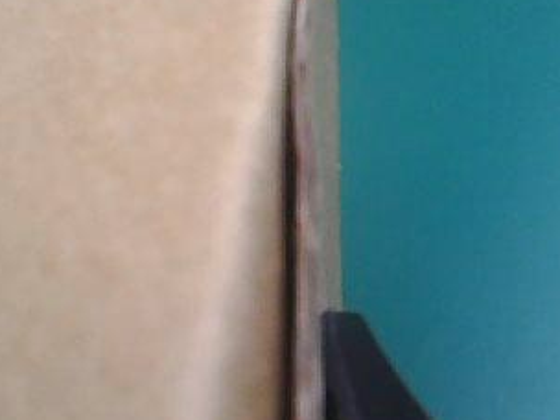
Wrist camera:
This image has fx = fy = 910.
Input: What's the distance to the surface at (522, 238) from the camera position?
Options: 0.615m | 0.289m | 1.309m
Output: 0.289m
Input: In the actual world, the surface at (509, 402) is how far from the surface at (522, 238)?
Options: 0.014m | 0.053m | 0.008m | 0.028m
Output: 0.053m
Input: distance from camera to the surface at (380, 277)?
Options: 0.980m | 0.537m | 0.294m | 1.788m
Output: 0.294m
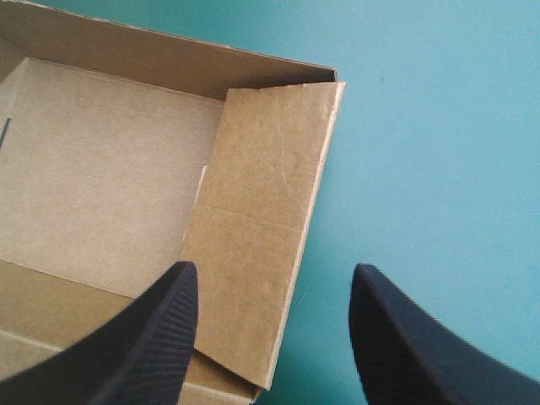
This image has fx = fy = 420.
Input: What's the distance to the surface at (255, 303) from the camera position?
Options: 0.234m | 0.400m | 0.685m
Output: 0.234m
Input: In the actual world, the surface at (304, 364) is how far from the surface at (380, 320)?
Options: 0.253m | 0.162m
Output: 0.253m
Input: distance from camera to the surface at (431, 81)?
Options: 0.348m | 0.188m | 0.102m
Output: 0.348m
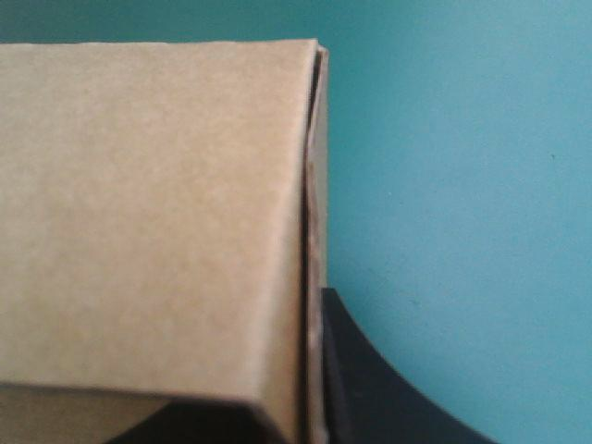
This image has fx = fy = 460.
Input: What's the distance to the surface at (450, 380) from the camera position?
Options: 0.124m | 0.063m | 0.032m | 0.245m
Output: 0.245m
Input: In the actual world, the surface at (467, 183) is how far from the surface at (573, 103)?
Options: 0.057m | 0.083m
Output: 0.083m
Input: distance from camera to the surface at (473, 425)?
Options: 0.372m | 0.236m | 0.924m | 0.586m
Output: 0.236m
